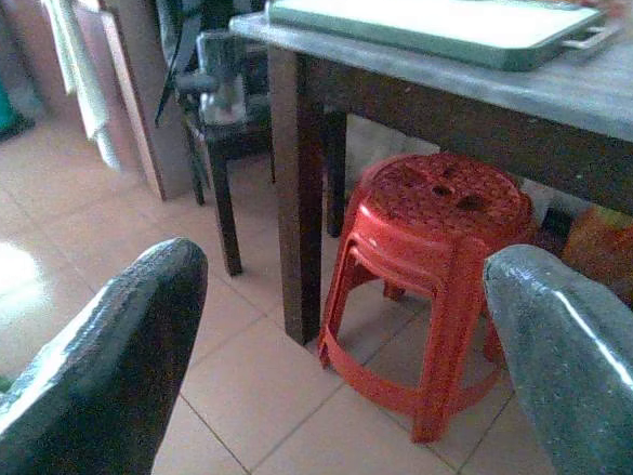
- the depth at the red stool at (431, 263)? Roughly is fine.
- ~67 centimeters.
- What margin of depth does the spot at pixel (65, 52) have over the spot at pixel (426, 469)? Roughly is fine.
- ~47 centimeters.
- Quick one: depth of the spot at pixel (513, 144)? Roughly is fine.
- ~47 centimeters.
